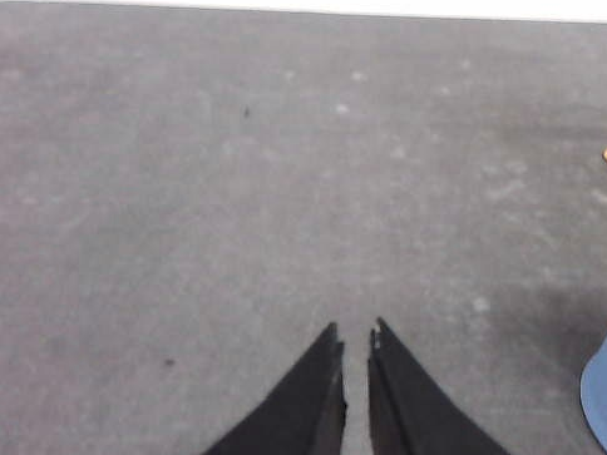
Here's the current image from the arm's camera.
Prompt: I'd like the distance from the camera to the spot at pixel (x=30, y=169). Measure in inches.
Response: Approximately 15.3 inches.

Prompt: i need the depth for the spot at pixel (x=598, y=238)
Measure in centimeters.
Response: I'd say 32.9 centimeters.

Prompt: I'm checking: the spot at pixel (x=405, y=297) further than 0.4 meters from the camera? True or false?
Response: false

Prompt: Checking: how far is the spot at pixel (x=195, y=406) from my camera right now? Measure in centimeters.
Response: That's 24.1 centimeters.

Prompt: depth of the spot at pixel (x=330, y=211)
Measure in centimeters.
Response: 35.1 centimeters or so.

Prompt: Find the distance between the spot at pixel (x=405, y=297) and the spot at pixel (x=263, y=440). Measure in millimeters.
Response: That's roughly 216 millimeters.

